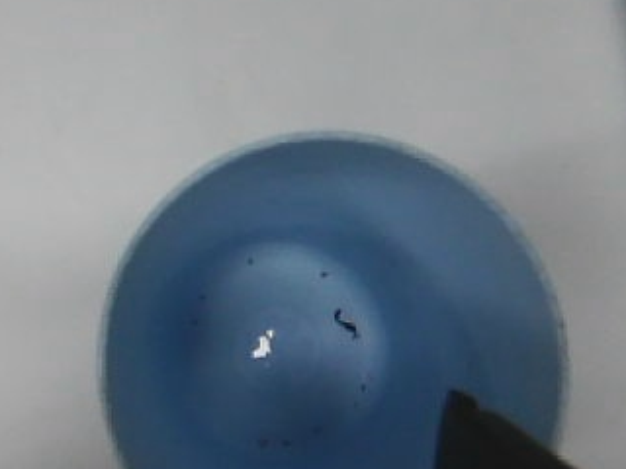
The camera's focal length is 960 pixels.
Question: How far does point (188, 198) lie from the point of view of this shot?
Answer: roughly 17 cm

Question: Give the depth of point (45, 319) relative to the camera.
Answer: roughly 23 cm

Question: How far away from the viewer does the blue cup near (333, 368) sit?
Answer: roughly 24 cm

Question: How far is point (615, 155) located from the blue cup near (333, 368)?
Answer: roughly 9 cm

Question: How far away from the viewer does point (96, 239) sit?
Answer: roughly 23 cm

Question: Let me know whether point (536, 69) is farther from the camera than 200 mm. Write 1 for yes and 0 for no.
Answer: 1

